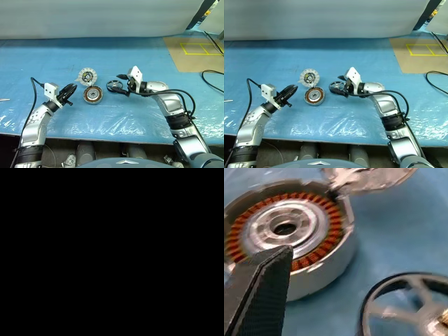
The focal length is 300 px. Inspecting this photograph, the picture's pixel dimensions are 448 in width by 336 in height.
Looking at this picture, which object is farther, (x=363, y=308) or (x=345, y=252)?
(x=345, y=252)

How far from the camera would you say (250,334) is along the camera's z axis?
6.9 cm

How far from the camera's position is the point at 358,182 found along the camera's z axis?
21.3cm

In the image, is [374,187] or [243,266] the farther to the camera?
[374,187]

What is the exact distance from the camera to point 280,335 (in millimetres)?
89

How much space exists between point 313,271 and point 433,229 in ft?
0.348

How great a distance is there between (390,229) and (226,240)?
122 mm

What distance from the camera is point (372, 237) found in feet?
0.772

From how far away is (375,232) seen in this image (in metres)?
0.239

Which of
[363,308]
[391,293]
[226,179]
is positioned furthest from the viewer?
[226,179]

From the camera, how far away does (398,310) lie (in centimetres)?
15.5

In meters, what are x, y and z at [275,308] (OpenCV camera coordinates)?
(-0.016, 0.016, 0.086)

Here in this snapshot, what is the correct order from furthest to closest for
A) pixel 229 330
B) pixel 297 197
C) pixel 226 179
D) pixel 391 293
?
1. pixel 226 179
2. pixel 297 197
3. pixel 391 293
4. pixel 229 330

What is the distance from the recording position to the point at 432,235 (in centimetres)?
22.9

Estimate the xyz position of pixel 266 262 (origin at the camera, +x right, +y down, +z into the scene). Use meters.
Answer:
(-0.019, 0.003, 0.084)

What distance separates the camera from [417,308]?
0.178 m

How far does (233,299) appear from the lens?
0.069m

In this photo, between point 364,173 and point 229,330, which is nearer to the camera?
point 229,330

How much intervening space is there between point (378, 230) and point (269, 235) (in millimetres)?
87

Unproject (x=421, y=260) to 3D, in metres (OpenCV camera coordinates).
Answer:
(0.062, 0.006, 0.215)

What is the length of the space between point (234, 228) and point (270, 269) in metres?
0.142

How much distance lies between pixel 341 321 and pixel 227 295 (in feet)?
0.432

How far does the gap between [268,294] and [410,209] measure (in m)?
0.195
